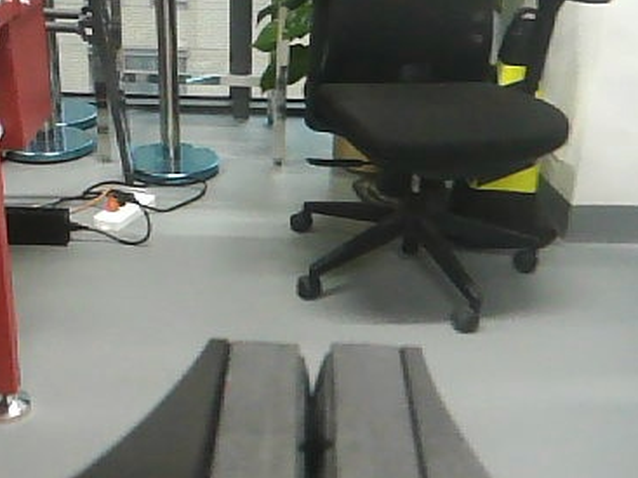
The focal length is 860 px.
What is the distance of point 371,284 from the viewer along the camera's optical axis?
2075 mm

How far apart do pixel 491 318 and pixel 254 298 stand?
54.1 cm

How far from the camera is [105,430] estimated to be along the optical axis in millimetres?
1508

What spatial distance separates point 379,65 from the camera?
211.1 cm

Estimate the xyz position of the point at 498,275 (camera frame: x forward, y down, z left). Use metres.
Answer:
(2.184, 0.092, -0.451)

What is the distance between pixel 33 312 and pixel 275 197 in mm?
892

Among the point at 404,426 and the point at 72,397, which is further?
the point at 72,397

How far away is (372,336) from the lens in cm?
190.0

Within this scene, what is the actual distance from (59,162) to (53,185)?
0.20 metres

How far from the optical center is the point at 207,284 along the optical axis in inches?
79.17

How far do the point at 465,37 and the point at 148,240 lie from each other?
37.24 inches

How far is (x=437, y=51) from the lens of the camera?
6.925 ft

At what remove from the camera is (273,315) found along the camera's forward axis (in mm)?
1907

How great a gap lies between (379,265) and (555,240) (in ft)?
1.77

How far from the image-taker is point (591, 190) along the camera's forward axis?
229.1 cm

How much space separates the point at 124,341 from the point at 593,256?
1.29 metres

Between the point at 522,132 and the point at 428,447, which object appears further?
the point at 522,132

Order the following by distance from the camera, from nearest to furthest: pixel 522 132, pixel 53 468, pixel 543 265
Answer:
1. pixel 53 468
2. pixel 522 132
3. pixel 543 265

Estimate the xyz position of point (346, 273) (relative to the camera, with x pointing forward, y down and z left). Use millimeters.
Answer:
(2125, 86, -69)

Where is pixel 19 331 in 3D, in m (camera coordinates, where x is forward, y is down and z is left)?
(1.773, 0.191, 0.620)

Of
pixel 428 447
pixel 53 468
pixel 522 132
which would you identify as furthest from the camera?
pixel 522 132

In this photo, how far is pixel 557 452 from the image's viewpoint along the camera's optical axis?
1.54m

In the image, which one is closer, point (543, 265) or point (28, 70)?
point (28, 70)
